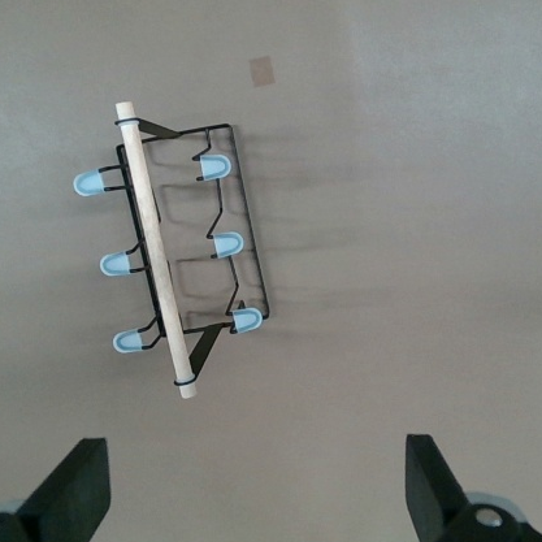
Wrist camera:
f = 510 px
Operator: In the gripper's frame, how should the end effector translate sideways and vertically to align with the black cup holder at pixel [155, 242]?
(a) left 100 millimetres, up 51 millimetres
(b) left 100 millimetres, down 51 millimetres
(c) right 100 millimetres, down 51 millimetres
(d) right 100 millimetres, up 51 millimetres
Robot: a
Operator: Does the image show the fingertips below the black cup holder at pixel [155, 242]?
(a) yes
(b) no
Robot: a
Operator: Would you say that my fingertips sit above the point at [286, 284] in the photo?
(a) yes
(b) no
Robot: b
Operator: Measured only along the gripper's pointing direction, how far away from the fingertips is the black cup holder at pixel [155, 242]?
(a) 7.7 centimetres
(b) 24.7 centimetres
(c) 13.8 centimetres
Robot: b
